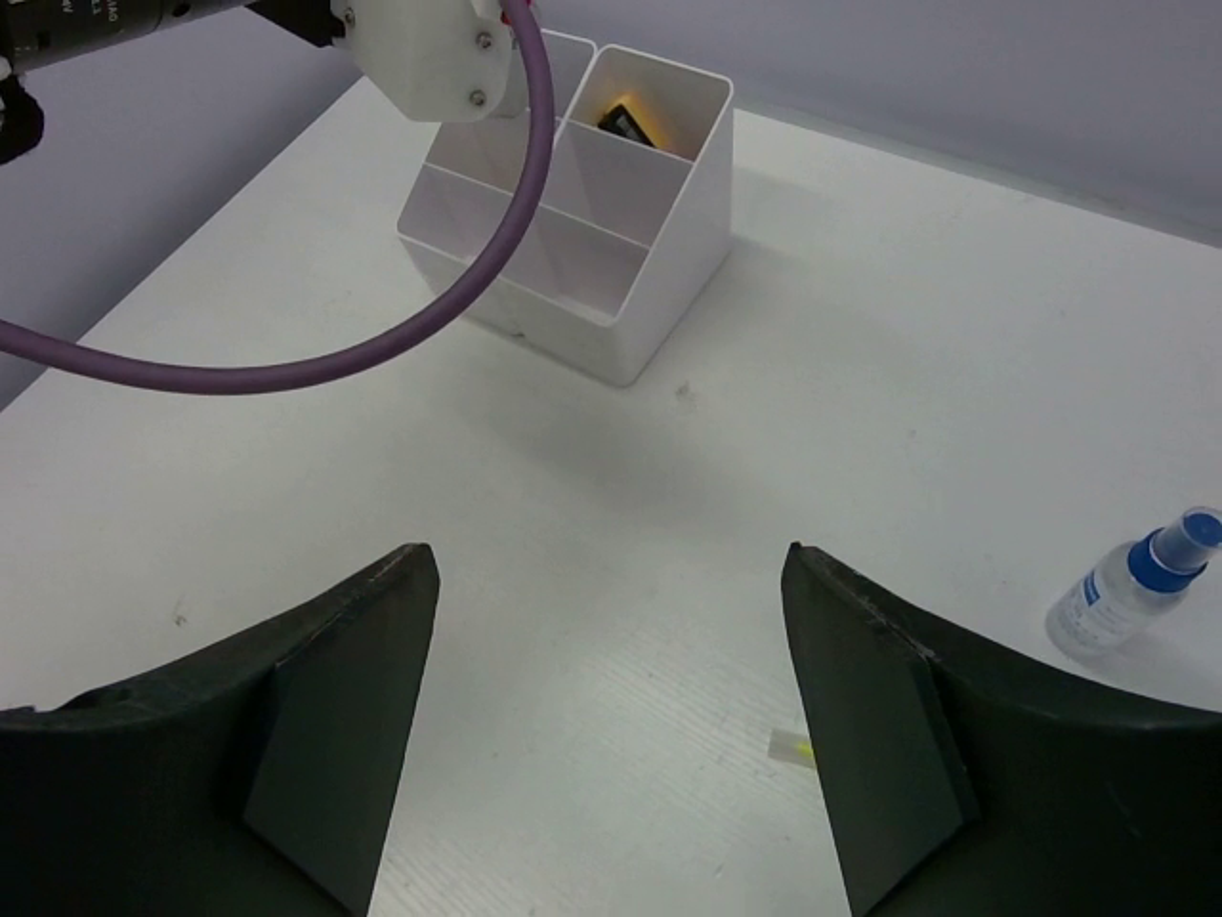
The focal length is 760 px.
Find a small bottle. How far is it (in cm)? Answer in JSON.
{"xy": [1148, 574], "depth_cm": 29.8}
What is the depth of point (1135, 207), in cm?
51.3
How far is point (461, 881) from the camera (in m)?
0.377
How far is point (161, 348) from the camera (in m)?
0.606
